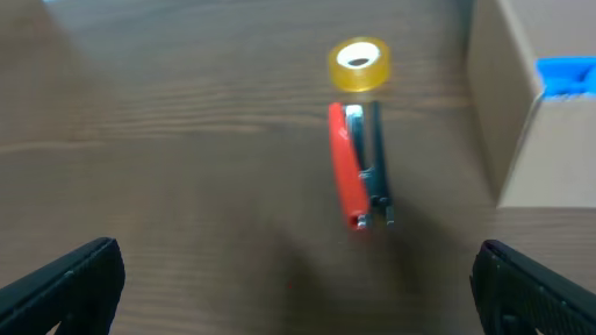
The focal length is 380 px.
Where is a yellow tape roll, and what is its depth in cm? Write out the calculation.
Pixel: (359, 56)
Edges: (329, 64), (389, 64)
Span in the image = 389 - 329 = 60 px
True span ~ 5.3 cm
Depth = focal length * true span / span in the image = 380 * 5.3 / 60 = 33.6 cm
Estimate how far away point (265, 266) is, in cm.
24.2
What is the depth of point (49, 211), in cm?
31.2
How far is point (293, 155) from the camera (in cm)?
29.9
